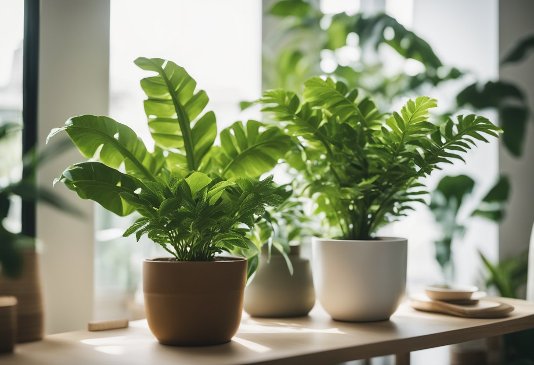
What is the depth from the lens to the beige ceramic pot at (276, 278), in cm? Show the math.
Edge pixels: (291, 245), (291, 317)
Real size across the line of sight ≈ 16.2 cm
Size in the image = 317 − 245 = 72 px
Focal length ≈ 520 px
Distance = focal length × real size ÷ size in the image = 520 × 16.2 ÷ 72 = 117.0 cm
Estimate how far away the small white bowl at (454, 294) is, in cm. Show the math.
Edge pixels: (424, 290), (477, 290)
Real size across the line of sight ≈ 12.5 cm
Size in the image = 477 − 424 = 53 px
Distance = focal length × real size ÷ size in the image = 520 × 12.5 ÷ 53 = 122.6 cm
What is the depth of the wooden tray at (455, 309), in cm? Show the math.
Edge pixels: (411, 307), (513, 310)
Real size across the line of sight ≈ 22.6 cm
Size in the image = √((513 − 411)² + (310 − 307)²) = 102 px
Distance = focal length × real size ÷ size in the image = 520 × 22.6 ÷ 102 = 115.2 cm
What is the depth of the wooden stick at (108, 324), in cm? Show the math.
Edge pixels: (87, 327), (128, 323)
Real size across the line of sight ≈ 8.4 cm
Size in the image = √((128 − 87)² + (327 − 323)²) = 41 px
Distance = focal length × real size ÷ size in the image = 520 × 8.4 ÷ 41 = 106.5 cm
